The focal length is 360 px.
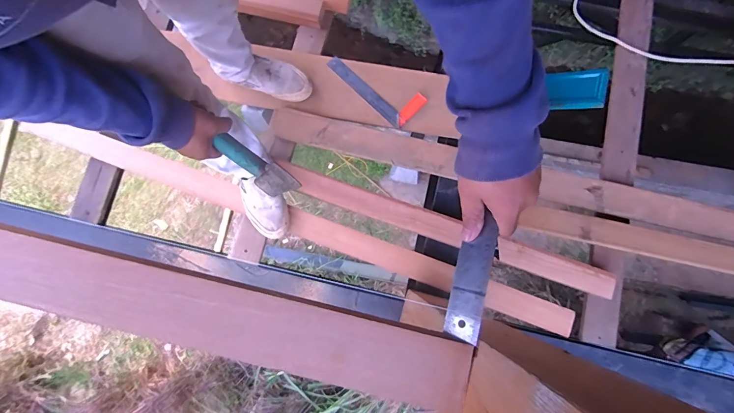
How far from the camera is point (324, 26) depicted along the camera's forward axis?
43.21 inches

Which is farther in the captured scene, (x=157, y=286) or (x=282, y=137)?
(x=282, y=137)

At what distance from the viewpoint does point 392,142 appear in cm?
102.9

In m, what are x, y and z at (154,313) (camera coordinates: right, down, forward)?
(-0.214, 0.107, 0.362)

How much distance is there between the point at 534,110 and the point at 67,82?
1.583 feet

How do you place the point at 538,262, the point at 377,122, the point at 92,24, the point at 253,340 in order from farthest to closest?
the point at 377,122 > the point at 538,262 > the point at 92,24 > the point at 253,340

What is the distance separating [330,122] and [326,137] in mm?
46

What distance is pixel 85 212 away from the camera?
3.312 ft

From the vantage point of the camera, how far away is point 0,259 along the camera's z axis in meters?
0.375

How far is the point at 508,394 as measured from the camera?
0.896 feet

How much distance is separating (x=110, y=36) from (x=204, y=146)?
174mm

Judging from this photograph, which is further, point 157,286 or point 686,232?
point 686,232

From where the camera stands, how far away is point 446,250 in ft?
3.251

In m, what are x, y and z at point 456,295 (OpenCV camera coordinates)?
(0.096, 0.096, 0.387)

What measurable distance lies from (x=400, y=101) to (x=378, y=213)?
0.368 metres

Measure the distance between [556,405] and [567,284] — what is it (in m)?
0.873

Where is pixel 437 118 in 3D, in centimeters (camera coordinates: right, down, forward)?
(21.0, -26.3, 107.4)

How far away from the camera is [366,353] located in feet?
1.191

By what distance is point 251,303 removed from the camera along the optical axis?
1.237 ft

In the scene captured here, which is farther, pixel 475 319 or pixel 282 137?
pixel 282 137

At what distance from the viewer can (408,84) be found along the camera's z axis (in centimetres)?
110.5

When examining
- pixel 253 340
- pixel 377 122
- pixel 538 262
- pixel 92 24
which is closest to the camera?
pixel 253 340

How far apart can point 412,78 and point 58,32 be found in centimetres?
86.4
